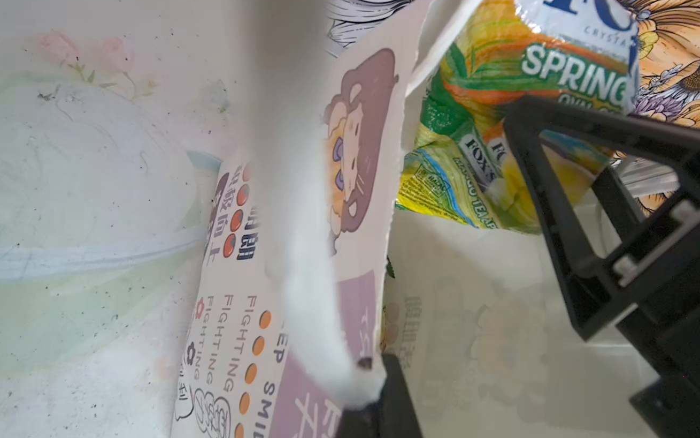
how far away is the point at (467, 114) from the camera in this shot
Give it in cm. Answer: 15.0
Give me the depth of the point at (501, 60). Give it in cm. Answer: 13.2
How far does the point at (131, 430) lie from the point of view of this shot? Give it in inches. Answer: 10.9
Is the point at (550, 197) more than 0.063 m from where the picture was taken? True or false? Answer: true
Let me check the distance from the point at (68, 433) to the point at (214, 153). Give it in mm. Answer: 207
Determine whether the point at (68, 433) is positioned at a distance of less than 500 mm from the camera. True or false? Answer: true
